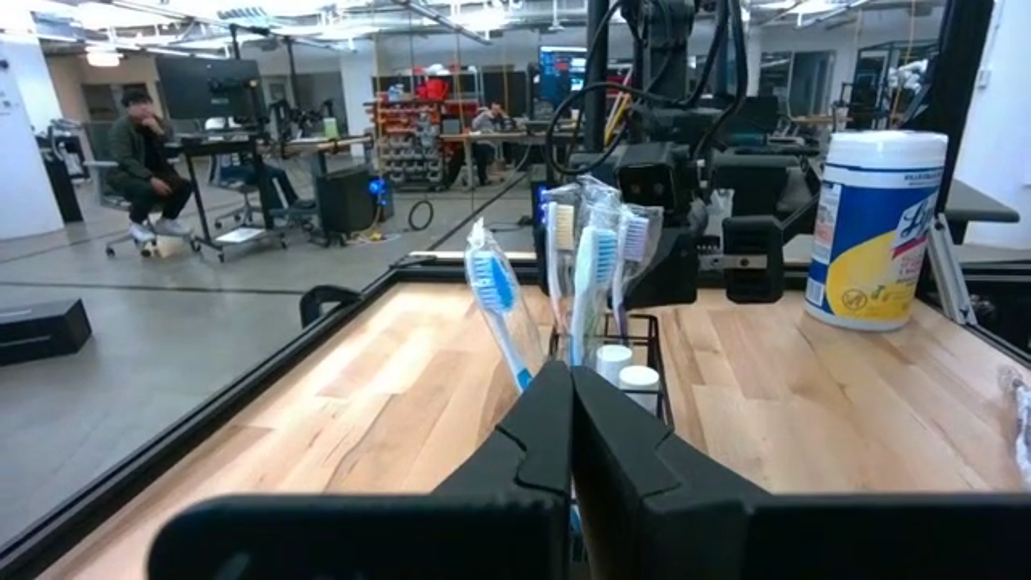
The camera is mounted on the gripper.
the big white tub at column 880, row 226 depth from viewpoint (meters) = 0.61
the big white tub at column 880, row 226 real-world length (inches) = 10
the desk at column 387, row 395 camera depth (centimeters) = 55
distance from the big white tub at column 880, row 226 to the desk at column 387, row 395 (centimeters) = 60
